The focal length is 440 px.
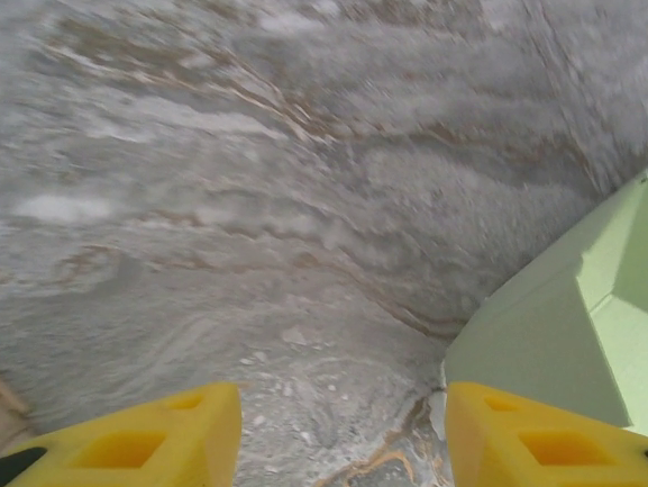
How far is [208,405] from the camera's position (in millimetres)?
79

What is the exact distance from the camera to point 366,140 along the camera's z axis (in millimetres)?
236

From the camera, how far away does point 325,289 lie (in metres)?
0.197

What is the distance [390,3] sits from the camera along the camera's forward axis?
0.935 feet

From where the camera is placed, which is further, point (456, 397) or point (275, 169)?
point (275, 169)

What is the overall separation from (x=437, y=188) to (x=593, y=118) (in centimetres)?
16.1

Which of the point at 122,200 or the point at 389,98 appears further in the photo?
the point at 389,98

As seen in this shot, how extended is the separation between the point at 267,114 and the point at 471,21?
0.595 ft

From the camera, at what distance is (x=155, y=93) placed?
0.207 meters

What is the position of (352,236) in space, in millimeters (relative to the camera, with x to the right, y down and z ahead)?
(13, -3, 211)

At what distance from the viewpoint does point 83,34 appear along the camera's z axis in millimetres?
206

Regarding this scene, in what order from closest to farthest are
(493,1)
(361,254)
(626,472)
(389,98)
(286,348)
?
1. (626,472)
2. (286,348)
3. (361,254)
4. (389,98)
5. (493,1)

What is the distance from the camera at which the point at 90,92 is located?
7.74 inches

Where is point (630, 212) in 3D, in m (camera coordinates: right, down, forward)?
(0.095, -0.010, 0.133)

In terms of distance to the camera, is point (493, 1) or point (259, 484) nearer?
point (259, 484)

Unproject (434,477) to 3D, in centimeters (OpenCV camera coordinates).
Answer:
(4.6, 9.7, 18.0)

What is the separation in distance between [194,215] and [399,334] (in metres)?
0.105

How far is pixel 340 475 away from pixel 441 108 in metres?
0.205

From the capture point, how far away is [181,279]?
0.179 m

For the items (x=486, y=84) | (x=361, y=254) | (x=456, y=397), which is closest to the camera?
(x=456, y=397)

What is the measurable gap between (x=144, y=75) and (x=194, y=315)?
0.384 feet

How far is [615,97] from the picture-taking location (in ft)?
1.081

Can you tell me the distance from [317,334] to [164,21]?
0.174 m
